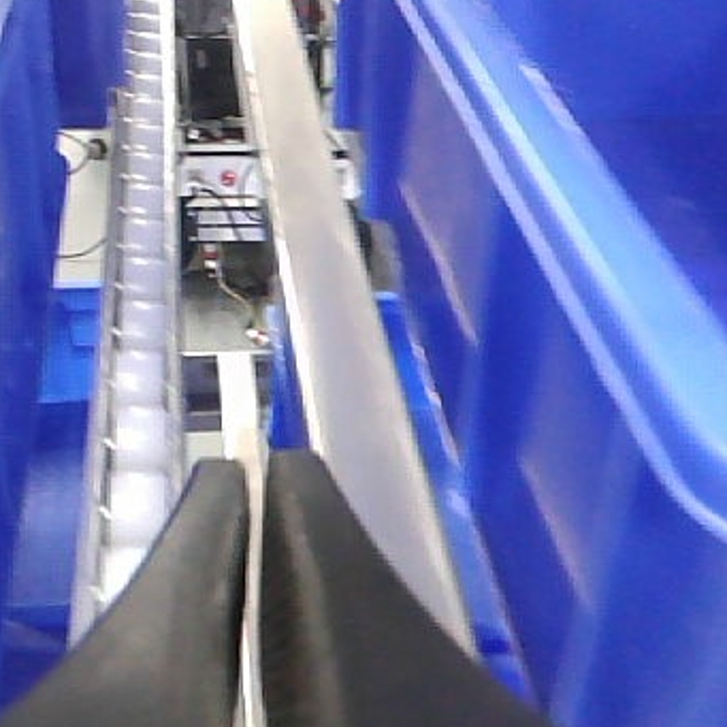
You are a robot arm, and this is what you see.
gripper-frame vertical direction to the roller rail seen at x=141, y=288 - down
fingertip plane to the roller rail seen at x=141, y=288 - 36.4 cm
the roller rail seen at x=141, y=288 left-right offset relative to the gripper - 5.2 cm left
